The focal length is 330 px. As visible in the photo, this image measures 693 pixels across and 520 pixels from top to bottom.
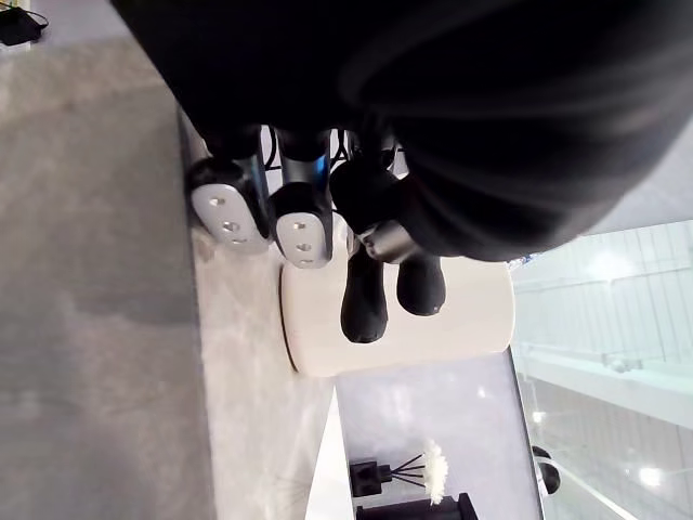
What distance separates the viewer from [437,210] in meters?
0.07

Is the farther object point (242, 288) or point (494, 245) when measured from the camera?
point (242, 288)

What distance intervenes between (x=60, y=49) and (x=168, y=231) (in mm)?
53

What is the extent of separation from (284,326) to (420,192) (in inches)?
5.04

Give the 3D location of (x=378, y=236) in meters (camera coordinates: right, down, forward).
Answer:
(0.006, -0.009, 0.087)

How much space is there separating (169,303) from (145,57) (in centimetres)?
6.5

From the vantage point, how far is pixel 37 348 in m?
0.08

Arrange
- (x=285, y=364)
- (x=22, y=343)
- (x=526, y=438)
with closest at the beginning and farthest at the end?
(x=22, y=343), (x=285, y=364), (x=526, y=438)

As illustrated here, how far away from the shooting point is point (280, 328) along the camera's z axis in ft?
0.57

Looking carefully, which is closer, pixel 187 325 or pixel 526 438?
pixel 187 325

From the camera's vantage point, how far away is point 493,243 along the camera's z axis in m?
0.07

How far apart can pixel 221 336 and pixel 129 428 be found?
31 millimetres

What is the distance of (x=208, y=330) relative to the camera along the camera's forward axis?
0.10 m

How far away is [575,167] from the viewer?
0.06 meters

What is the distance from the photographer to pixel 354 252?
0.11 m

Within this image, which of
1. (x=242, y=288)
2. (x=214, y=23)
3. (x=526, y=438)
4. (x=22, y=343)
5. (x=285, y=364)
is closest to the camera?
(x=214, y=23)

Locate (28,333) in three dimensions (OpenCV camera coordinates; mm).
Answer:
(-81, 15, 81)

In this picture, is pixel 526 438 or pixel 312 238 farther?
pixel 526 438

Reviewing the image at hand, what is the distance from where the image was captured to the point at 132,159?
0.09m

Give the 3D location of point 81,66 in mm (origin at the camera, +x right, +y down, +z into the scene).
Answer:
(-70, -53, 83)

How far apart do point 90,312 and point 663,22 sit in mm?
122

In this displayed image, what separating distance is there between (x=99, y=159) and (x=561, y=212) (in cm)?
11.2

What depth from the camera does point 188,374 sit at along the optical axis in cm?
8.8
